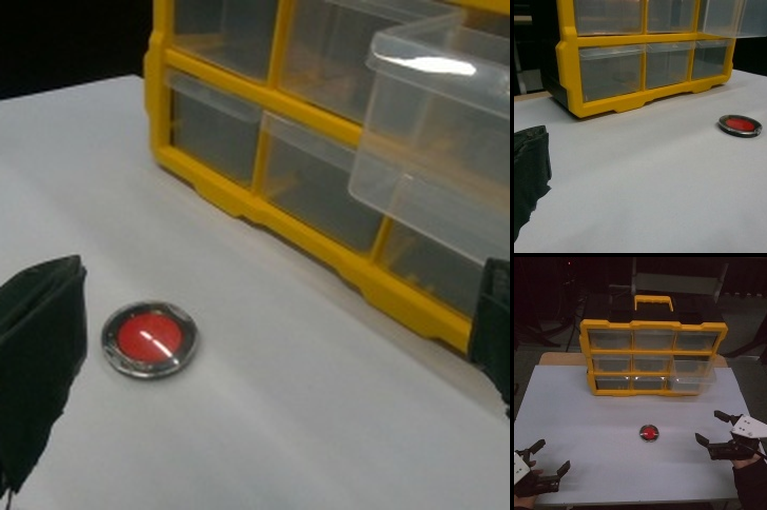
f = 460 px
Q: Please report the distance between the lens and the disc at (147,338). Answer in cm. Return JSON.
A: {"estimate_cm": 29.3}
Q: Is the surface at (67,241) nearer than 50 cm to the camera or not? Return JSON.
A: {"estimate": true}
Q: Determine whether the surface at (186,456) is positioned farther from the camera than the surface at (377,396). Return JSON.
A: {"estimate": false}
Q: Estimate the true distance between the disc at (147,338) and the surface at (338,249). Answer in cm. Return JSON.
A: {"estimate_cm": 16.4}
Q: Calculate the distance from the surface at (377,396) to the surface at (474,196). Answer in cm. Return JSON.
A: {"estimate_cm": 14.2}
Q: Which is nearer to us in this shot, the surface at (253,415) or the surface at (471,202)? Return JSON.
A: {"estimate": "surface at (471,202)"}
